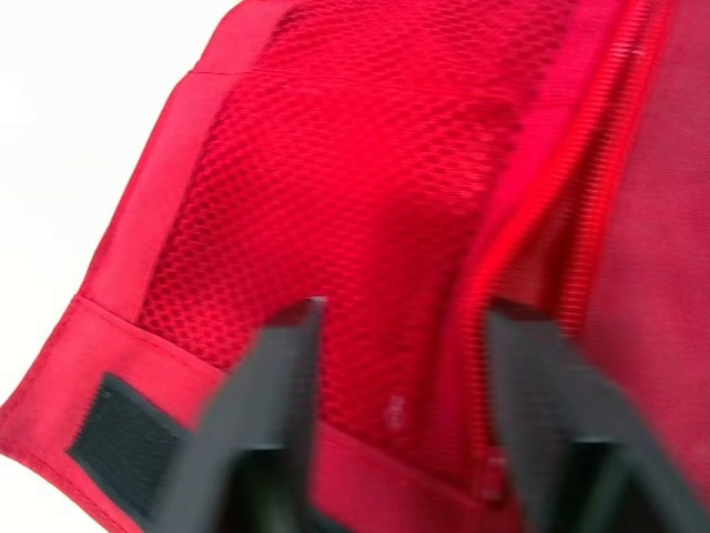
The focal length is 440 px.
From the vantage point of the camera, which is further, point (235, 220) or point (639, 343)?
point (235, 220)

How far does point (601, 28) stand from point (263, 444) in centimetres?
10.9

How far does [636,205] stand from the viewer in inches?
3.54

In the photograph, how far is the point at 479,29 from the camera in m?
0.113

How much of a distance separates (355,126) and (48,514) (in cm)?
13.1

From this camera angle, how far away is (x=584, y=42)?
9.7 centimetres

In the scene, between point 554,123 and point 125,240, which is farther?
point 125,240

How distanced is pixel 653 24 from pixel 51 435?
0.182 meters

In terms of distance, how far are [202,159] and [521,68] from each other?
0.293 feet

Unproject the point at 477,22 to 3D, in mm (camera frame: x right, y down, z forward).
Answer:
(32, -66, 114)

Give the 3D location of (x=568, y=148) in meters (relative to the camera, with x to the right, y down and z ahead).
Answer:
(0.044, -0.026, 0.091)

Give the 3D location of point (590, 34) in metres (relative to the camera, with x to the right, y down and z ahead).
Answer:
(0.052, -0.053, 0.096)

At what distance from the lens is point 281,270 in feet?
0.365

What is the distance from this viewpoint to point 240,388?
6.6 centimetres

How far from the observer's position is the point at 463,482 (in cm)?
8.1

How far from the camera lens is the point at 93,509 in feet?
0.350

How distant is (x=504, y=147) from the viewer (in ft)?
0.323

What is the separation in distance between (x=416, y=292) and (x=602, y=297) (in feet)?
0.123

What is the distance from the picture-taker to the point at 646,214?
89 millimetres

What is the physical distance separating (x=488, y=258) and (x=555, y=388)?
0.106ft

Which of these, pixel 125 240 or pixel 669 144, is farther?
pixel 125 240
